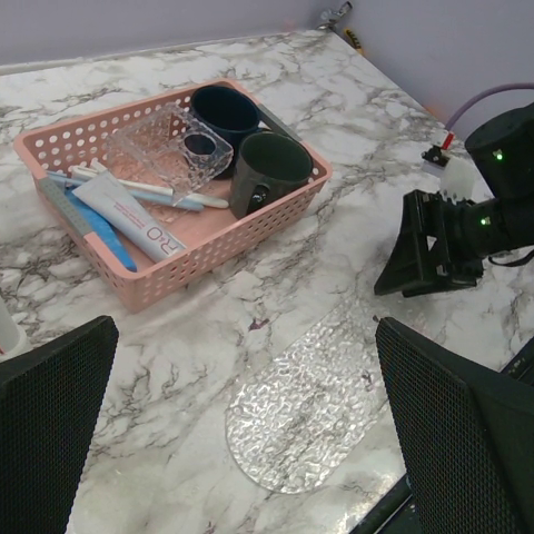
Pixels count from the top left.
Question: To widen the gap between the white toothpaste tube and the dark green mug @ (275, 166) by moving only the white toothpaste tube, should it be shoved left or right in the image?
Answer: left

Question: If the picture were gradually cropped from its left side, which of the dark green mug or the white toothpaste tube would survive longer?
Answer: the dark green mug

